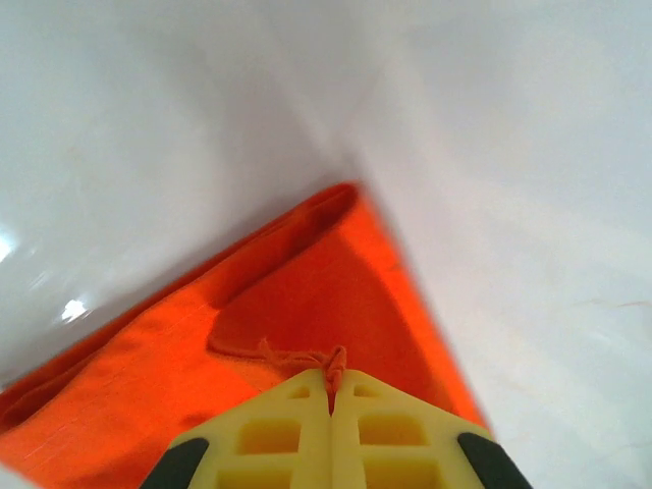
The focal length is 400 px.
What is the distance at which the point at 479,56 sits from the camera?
0.155m

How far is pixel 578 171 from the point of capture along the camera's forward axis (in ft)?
0.652

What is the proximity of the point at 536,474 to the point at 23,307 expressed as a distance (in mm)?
345

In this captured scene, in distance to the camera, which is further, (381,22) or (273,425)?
(381,22)

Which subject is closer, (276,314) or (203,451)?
(203,451)

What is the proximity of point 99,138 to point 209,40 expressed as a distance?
0.145ft

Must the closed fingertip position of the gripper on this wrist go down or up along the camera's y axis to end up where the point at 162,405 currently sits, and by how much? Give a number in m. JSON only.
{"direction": "down", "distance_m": 0.028}

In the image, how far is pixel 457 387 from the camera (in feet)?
0.738

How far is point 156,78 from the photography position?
118 mm

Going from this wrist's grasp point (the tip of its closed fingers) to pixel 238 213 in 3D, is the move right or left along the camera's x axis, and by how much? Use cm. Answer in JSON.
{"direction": "left", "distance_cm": 3.3}

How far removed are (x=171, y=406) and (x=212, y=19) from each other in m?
0.140

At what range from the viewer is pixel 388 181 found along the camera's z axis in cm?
16.0

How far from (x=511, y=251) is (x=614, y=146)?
0.075 metres

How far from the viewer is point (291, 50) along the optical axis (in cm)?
12.9

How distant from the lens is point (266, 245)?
0.489 ft

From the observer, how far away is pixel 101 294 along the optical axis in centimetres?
13.5

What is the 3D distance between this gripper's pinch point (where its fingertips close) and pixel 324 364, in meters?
0.009

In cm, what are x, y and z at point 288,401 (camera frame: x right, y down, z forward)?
(-0.7, 3.0, 7.6)

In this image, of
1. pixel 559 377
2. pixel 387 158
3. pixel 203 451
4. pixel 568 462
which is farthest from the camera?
pixel 568 462

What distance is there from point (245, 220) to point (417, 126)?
2.98 inches

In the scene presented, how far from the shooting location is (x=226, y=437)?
64mm

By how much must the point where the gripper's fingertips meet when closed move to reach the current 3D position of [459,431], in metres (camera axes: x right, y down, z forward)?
(0.020, -0.005, -0.029)

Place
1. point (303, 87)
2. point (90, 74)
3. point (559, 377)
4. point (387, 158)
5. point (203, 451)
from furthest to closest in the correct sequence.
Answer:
point (559, 377), point (387, 158), point (303, 87), point (90, 74), point (203, 451)

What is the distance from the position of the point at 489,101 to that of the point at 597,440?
304 millimetres

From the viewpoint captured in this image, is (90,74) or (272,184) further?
(272,184)

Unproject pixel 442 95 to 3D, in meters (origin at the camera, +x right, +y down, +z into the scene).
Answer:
(0.045, -0.058, 0.155)

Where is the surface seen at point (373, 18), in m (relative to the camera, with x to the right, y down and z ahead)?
(0.016, -0.076, 0.135)
